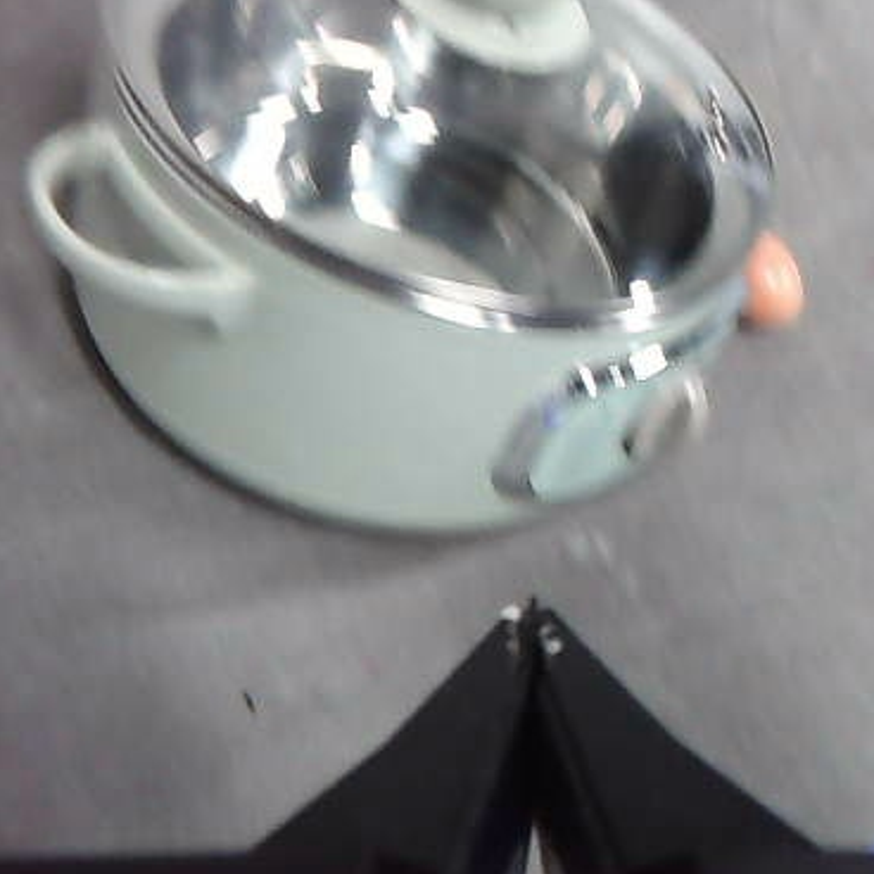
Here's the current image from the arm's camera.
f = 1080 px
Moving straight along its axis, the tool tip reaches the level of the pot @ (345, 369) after 19.5 centimetres.
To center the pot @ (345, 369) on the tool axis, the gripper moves 5.6 centimetres left and 2.5 centimetres down.
